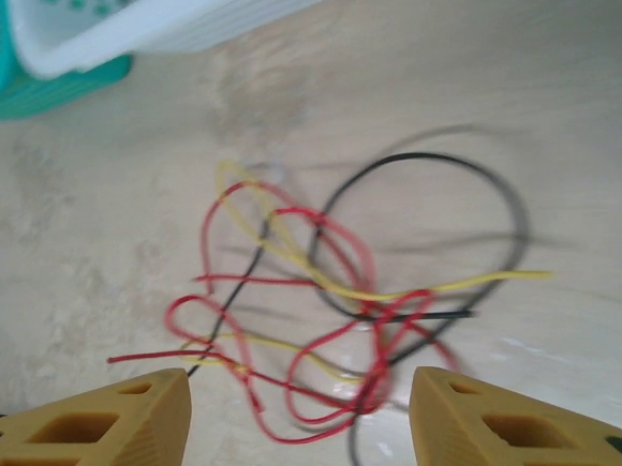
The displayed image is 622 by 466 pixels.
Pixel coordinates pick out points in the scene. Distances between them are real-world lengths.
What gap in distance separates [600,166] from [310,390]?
19.5cm

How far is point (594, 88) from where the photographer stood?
177mm

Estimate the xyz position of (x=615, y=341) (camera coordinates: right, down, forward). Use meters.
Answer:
(0.127, 0.045, 0.178)

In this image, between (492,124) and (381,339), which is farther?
(381,339)

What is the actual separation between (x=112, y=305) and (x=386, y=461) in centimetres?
27.5

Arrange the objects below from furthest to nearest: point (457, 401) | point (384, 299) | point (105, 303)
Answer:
point (105, 303) → point (384, 299) → point (457, 401)

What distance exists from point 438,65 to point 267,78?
10.8cm

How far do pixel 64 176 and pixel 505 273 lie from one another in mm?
408

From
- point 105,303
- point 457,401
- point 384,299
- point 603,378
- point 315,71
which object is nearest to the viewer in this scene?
point 457,401

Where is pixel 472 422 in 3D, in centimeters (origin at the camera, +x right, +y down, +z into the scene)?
(2.6, 3.1, 6.9)

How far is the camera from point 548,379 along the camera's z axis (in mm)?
193

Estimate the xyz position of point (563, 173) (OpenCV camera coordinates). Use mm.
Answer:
(109, -26, 185)

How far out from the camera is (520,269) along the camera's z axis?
196mm

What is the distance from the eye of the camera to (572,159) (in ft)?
0.599

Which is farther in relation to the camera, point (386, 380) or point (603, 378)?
point (386, 380)

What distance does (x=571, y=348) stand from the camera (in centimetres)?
18.7

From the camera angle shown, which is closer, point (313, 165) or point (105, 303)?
point (313, 165)

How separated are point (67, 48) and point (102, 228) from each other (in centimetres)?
21.4

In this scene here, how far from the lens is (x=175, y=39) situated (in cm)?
23.8

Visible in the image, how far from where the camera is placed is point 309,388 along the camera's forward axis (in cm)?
26.6

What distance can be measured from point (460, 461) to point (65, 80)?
13.31 inches

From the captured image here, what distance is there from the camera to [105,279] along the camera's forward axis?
38.6 centimetres

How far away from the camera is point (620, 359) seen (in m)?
0.178
